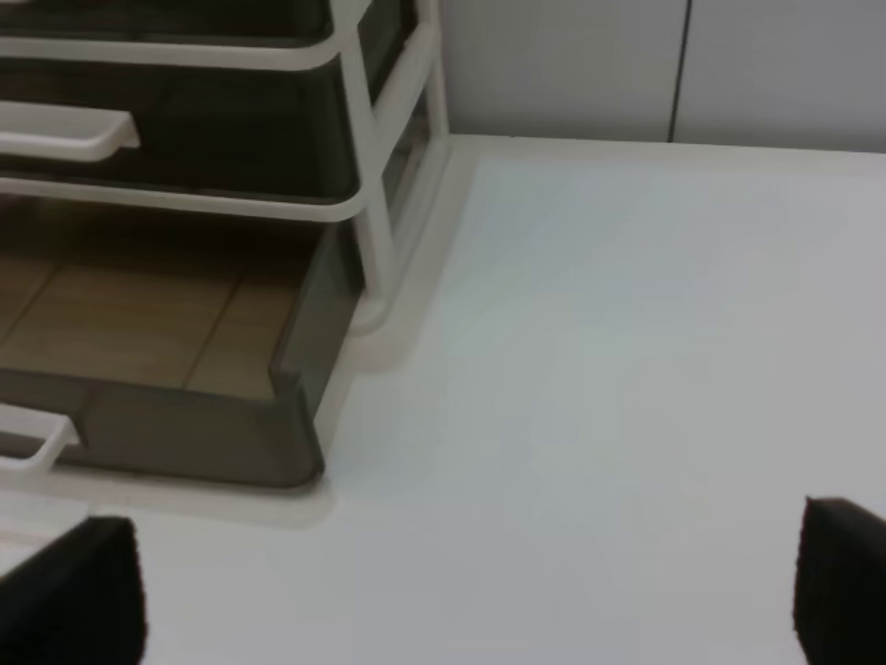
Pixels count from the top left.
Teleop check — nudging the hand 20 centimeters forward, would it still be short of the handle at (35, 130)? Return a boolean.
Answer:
True
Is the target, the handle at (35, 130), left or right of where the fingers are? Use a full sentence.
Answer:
The lateral correction needed for the handle at (35, 130) is to the left.
